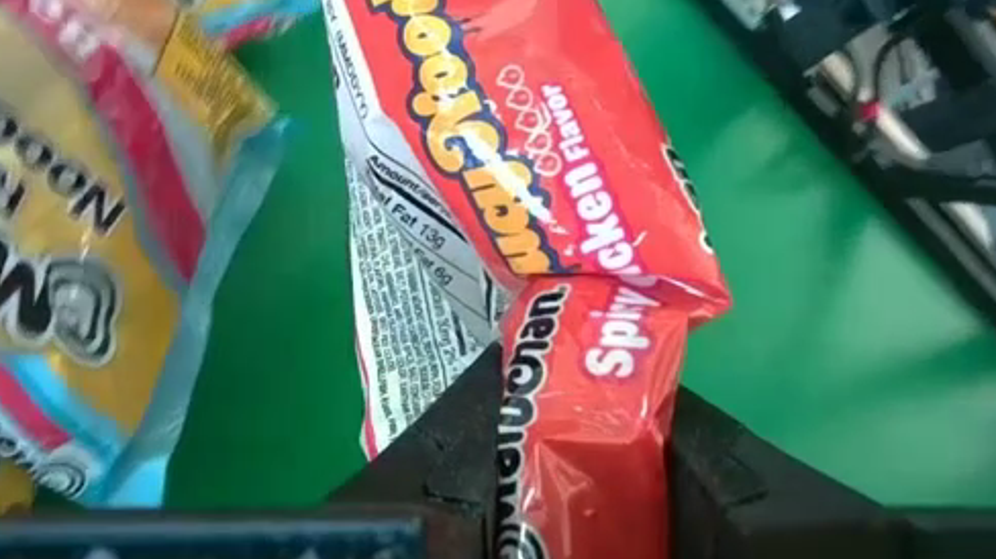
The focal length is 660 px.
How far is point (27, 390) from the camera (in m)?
0.116
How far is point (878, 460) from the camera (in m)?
0.362
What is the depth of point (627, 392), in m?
0.075
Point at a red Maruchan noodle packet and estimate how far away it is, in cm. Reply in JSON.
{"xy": [513, 156], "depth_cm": 9.3}
